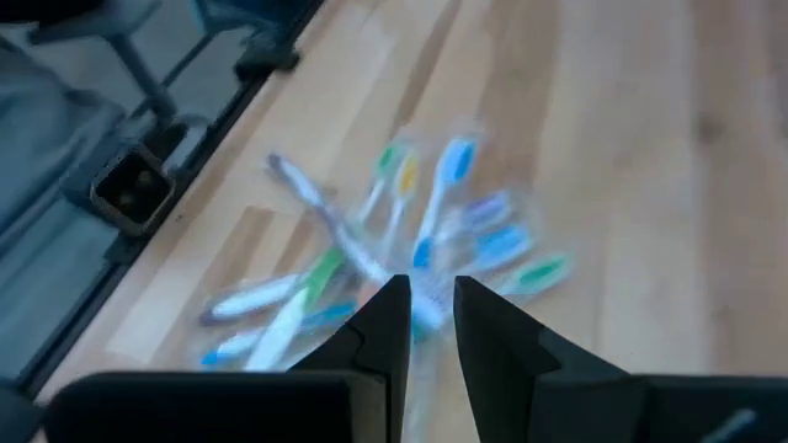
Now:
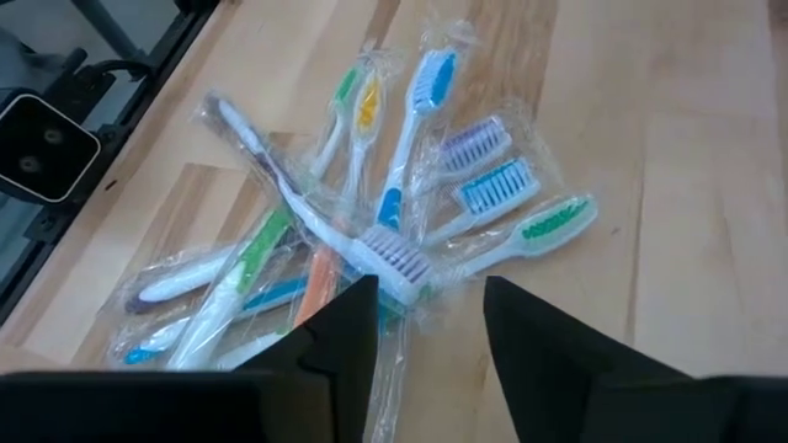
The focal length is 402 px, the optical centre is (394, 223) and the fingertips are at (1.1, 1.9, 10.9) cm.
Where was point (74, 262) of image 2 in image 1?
[149, 281]
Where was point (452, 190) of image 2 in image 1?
[469, 241]
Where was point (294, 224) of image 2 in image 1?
[346, 261]
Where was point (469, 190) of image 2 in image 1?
[481, 242]
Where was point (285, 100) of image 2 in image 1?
[332, 160]
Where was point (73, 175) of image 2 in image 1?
[152, 208]
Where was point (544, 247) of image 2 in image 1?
[535, 289]
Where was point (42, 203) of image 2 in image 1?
[120, 229]
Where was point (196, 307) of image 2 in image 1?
[260, 322]
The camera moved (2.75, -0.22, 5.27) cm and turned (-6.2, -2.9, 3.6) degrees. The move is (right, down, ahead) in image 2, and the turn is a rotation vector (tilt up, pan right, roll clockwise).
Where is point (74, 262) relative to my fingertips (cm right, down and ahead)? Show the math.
Match in image 1: (149, 281)
Lens distortion: small
Without the rotation = (149, 281) rotated by (6.2, 2.9, -3.6) degrees = (181, 250)
Shift in x = 181 - 74 = 107 px
Pixels from centre = 181 - 394 = -213 px
Depth = (focal length * move right - pixels from centre * move ahead) / shift = (402 * 2.75 - (-213) * 5.27) / 107 = (1105.5 - (-1122.51)) / 107 = 2228.01 / 107 = 20.8 cm
Right of the camera ~ -16.8 cm
Down from the camera ~ 2.1 cm
From the fingertips = (right, down, depth) - fingertips = (-16.8, 2.1, 20.8) - (1.1, 1.9, 10.9) = (-17.9, 0.2, 9.9) cm
Is that point where the fingertips would close? no
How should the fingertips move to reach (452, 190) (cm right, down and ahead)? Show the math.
Match in image 1: (469, 241)
Lens distortion: small
Without the rotation = (469, 241) rotated by (6.2, 2.9, -3.6) degrees = (490, 192)
Shift in x = 490 - 452 = 38 px
Pixels from centre = 490 - 394 = 96 px
Depth = (focal length * move right - pixels from centre * move ahead) / shift = (402 * 2.75 - 96 * 5.27) / 38 = (1105.5 - 505.92) / 38 = 599.58 / 38 = 15.8 cm
Right of the camera = (x - centre x) * depth / focal length = (452 - 394) * 15.8 / 402 = 2.3 cm
Down from the camera = (y - centre y) * depth / focal length = (190 - 223) * 15.8 / 402 = -1.3 cm
From the fingertips = (right, down, depth) - fingertips = (2.3, -1.3, 15.8) - (1.1, 1.9, 10.9) = (1.2, -3.2, 4.9) cm
Is that point where the fingertips would close? no
